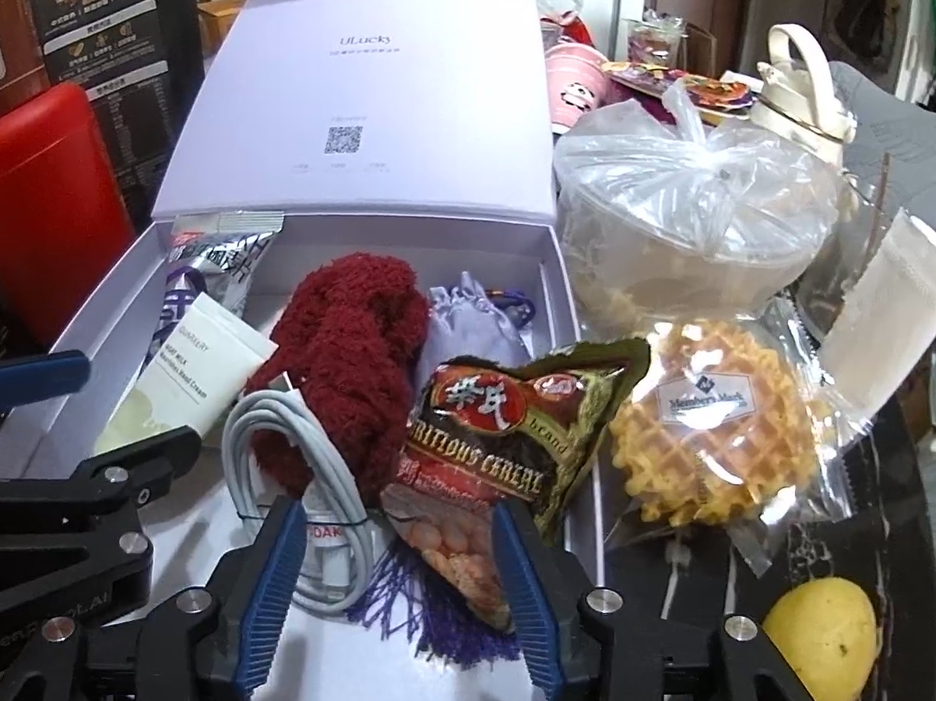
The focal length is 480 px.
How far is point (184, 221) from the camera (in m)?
0.24
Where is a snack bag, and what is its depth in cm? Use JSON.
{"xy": [493, 433], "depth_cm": 13.1}
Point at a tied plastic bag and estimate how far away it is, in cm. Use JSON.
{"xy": [679, 222], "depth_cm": 16.3}
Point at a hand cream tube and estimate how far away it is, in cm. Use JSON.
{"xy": [207, 359], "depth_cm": 18.0}
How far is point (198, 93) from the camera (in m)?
0.26
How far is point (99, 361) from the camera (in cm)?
20.8
